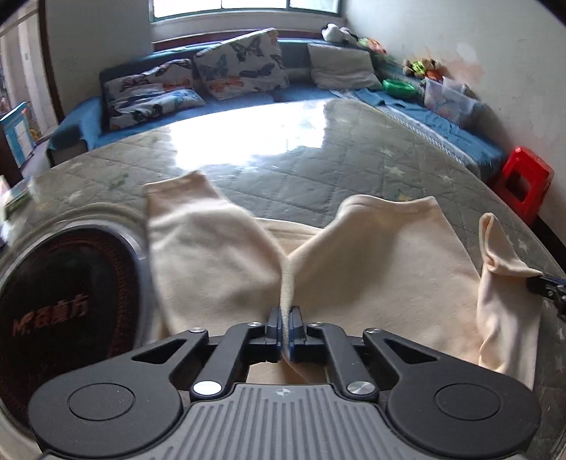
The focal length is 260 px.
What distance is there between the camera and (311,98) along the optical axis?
1.47 meters

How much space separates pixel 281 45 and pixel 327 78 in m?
0.44

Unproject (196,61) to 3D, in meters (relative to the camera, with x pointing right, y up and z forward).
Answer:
(-0.579, 1.251, 1.347)

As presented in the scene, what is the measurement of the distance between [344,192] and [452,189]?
174 mm

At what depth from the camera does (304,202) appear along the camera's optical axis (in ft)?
0.88

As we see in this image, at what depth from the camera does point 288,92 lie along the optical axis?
61.43 inches

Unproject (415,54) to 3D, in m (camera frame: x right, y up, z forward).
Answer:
(1.138, 1.682, 1.572)

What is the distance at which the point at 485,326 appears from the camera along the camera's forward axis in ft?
0.52

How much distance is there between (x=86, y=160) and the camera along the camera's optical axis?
33.9cm

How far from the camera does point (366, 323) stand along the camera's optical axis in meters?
0.17

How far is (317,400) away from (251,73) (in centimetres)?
190.7

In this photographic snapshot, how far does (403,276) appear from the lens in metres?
0.20

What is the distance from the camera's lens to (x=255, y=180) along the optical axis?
291mm

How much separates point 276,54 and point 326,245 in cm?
189.1

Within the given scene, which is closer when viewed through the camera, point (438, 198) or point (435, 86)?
point (438, 198)

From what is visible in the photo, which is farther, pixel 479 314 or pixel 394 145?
pixel 394 145

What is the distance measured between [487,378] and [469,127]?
2.03 meters

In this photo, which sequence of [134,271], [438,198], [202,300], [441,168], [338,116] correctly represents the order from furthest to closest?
1. [338,116]
2. [441,168]
3. [438,198]
4. [134,271]
5. [202,300]

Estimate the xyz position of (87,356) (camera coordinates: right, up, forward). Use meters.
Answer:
(-0.152, -0.083, 0.148)

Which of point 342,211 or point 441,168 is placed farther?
point 441,168

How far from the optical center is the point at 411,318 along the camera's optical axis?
0.18 meters

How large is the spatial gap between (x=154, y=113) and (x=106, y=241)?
1.37m

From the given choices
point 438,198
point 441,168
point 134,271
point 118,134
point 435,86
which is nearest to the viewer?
point 134,271
